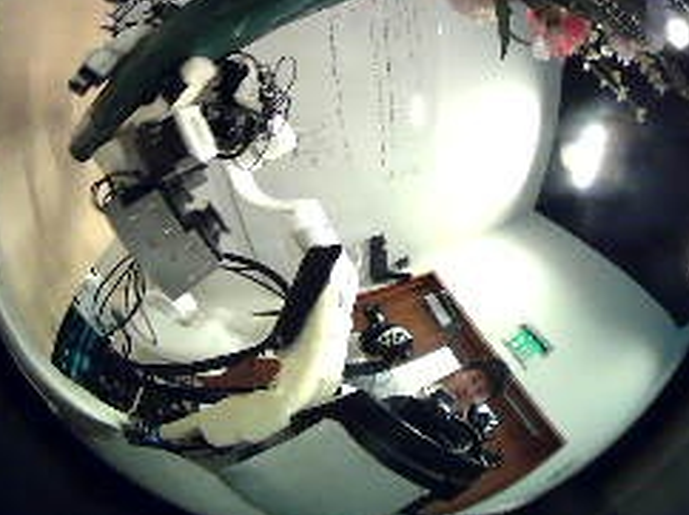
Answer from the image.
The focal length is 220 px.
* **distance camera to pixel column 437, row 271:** 6 ft.
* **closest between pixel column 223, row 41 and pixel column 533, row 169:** Pixel column 223, row 41.
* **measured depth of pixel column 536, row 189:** 6 ft.
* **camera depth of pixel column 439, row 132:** 3 ft.
